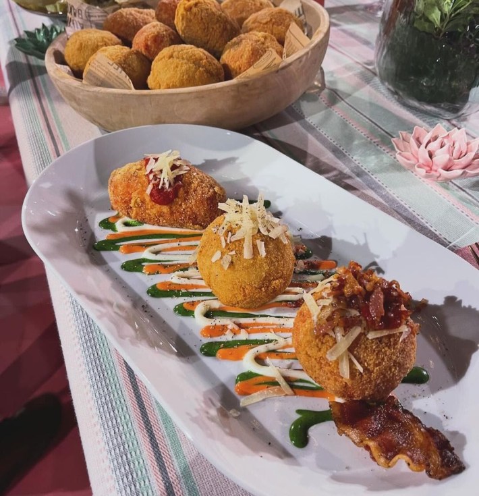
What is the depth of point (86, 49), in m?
0.465
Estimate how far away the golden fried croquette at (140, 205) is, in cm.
37.1
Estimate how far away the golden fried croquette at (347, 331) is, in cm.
24.3
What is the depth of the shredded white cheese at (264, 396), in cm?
25.6
